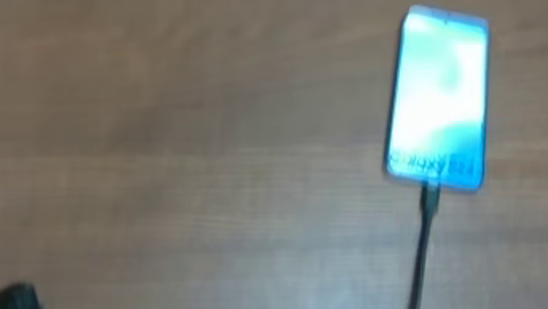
Tell me the distance from the viewpoint to point 405,308.
=> ~35.6 centimeters
how far away is point 233,177 from point 163,160
=> ~5.5 centimeters
What depth would a depth sensor at the camera report for point 502,246?
=> ~37.5 centimeters
Identify whichever of point 258,2 and point 233,177 lies farther from the camera.
=> Point 258,2
Find the distance between point 161,217 and the camera.
=> ~37.9 centimeters
How far from the camera would you say point 277,161 is?
=> ~39.9 centimeters
From where this photo was taken, how far away is point 163,160?
=> ~39.7 centimeters
